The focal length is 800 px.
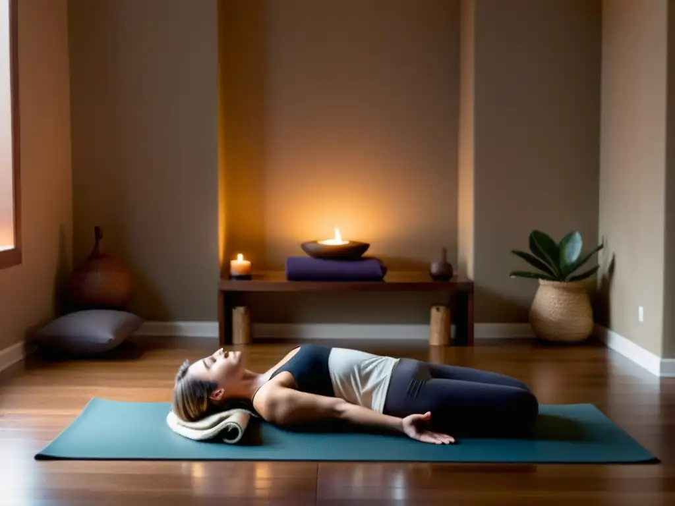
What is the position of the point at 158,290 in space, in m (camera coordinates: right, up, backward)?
(-1.17, -0.25, -5.23)

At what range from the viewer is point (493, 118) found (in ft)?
16.6

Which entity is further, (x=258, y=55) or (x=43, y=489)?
(x=258, y=55)

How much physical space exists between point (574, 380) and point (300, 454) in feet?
5.80

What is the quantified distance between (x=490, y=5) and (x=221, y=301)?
8.18 feet

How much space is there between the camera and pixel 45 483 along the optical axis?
254cm

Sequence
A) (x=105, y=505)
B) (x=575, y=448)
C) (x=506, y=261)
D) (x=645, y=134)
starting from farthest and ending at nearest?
(x=506, y=261) > (x=645, y=134) > (x=575, y=448) > (x=105, y=505)

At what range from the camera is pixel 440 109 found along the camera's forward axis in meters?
5.38

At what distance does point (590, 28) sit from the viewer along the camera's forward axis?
504 centimetres

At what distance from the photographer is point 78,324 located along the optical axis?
4.51 metres

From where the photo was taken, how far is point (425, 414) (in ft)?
9.57

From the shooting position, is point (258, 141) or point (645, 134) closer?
point (645, 134)

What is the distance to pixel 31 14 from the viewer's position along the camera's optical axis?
4.57 m

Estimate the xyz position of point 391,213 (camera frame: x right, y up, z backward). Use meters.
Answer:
(0.36, 0.27, -5.41)

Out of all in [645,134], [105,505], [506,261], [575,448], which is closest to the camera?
[105,505]

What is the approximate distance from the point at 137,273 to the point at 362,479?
9.97 ft

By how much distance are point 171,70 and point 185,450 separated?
9.85 feet

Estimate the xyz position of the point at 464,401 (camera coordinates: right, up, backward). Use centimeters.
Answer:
(46, -54, -293)

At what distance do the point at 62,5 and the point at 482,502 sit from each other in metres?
4.16

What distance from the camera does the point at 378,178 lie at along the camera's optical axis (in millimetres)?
5395

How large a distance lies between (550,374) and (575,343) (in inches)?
34.7

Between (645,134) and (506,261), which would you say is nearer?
(645,134)

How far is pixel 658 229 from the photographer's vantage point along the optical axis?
13.5 ft
